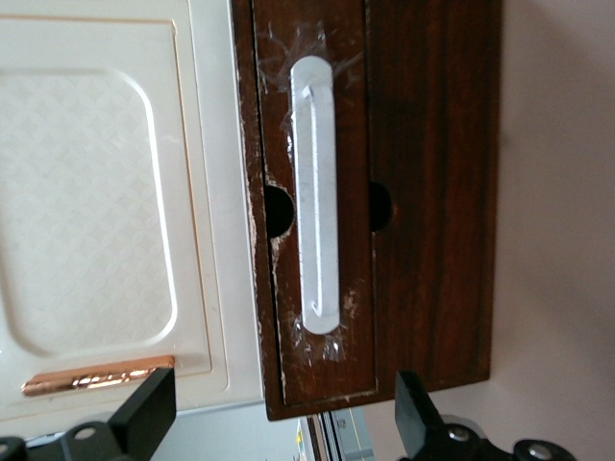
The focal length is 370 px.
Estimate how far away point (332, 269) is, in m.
0.284
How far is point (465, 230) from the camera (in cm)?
32.1
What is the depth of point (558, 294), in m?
0.272
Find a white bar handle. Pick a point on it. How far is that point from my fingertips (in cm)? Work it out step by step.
Where the fingertips would meet: at (282, 355), depth: about 16.3 cm
White bar handle: at (317, 198), depth: about 27.1 cm
Forward = object depth - fingertip depth = 27.1 - 16.3 = 10.8 cm
Right of the fingertips: about 1.7 cm
Down from the fingertips: about -8.0 cm
Total distance = sqrt(forward^2 + right^2 + down^2) = sqrt(10.8^2 + 1.7^2 + (-8.0)^2) = 13.5 cm
